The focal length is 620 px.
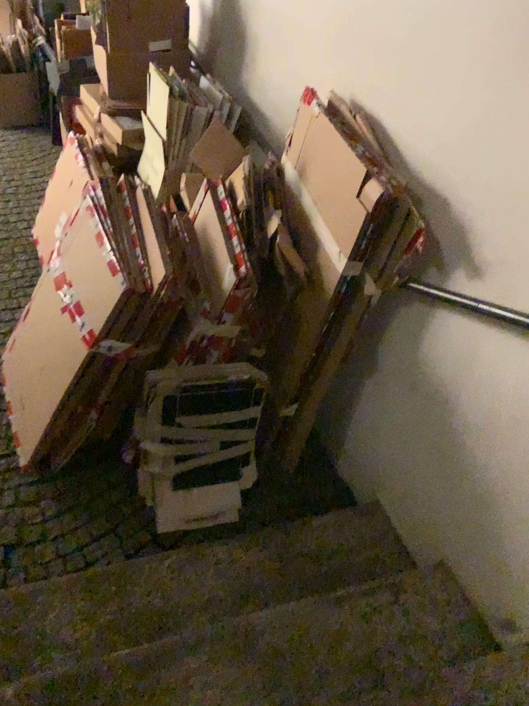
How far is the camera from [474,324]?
1550 millimetres

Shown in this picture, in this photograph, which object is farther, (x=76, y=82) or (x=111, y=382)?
(x=76, y=82)

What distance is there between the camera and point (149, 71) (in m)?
2.57

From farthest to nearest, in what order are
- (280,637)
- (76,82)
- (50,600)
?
(76,82) → (50,600) → (280,637)

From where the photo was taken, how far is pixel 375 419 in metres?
2.04

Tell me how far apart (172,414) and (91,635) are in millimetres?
673

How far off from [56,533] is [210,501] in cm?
52

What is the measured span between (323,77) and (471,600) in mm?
1673

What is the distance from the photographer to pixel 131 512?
2.16m

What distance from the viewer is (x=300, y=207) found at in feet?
6.48

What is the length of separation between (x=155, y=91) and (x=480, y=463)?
1934mm

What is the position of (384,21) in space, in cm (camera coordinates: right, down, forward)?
(33, -92, 170)

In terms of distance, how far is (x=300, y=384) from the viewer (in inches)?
83.0

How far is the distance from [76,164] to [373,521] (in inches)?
74.3

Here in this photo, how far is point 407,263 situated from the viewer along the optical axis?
5.68ft

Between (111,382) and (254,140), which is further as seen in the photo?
(254,140)

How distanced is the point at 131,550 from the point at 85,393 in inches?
21.3

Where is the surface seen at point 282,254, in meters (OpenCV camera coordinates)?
(0.06, -0.32, 1.99)

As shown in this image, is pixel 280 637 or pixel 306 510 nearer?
pixel 280 637

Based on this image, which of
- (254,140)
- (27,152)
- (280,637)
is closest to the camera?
(280,637)

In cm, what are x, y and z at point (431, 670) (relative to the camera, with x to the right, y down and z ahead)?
(42, 80, 158)

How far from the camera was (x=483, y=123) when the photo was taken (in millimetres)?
1438

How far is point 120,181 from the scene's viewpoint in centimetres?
218
